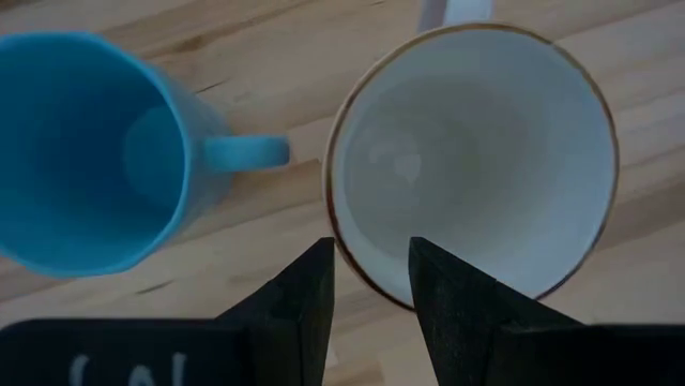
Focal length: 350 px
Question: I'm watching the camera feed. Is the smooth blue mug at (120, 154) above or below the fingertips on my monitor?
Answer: In the image, the smooth blue mug at (120, 154) is above the fingertips.

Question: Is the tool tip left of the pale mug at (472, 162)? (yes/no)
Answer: yes

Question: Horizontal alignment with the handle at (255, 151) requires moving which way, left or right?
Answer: Looks like left.

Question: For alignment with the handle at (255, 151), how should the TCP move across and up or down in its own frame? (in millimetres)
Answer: Move 47mm to the left and 24mm up.

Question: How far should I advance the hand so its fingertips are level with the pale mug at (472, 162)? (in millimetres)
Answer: About 73mm, forward only.

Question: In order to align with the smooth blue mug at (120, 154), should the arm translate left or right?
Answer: Going by the photo, left.

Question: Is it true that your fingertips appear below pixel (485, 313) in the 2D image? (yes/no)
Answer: No.

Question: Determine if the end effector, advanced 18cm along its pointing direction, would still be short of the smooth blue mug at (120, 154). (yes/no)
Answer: no

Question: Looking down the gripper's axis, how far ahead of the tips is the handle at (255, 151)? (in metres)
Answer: Looks like 0.041m.

